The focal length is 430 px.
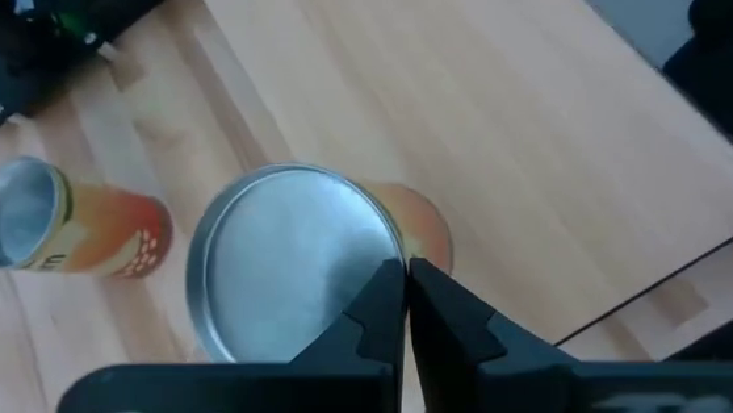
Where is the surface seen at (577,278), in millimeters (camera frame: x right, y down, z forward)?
(106, 36, 214)

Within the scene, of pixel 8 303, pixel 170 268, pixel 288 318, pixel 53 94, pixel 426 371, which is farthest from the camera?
pixel 53 94

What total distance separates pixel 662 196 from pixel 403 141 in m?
0.137

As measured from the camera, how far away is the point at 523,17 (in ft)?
0.822

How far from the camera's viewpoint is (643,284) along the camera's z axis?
0.207m

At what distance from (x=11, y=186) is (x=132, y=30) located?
0.653 feet

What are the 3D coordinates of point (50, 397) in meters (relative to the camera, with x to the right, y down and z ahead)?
(-0.243, 0.147, 0.323)

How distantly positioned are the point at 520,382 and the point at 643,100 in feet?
0.762

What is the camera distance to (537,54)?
0.244m

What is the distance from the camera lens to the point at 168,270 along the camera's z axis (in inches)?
12.72

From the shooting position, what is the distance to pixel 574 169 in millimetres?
225

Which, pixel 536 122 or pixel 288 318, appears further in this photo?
pixel 536 122

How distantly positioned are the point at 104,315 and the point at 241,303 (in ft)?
0.876

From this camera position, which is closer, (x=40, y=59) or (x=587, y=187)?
(x=587, y=187)

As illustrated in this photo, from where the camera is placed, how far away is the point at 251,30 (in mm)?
298

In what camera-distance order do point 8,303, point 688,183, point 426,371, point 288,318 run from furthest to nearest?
point 8,303 > point 688,183 > point 288,318 > point 426,371

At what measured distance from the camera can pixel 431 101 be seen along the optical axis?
253 mm

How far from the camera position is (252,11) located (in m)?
0.302

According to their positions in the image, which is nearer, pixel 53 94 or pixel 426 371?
pixel 426 371

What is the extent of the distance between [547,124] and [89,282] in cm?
35.4

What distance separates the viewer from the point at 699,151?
213 mm

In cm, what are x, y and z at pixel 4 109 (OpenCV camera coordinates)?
(-32.1, -8.6, 37.1)

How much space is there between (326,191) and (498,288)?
135 mm
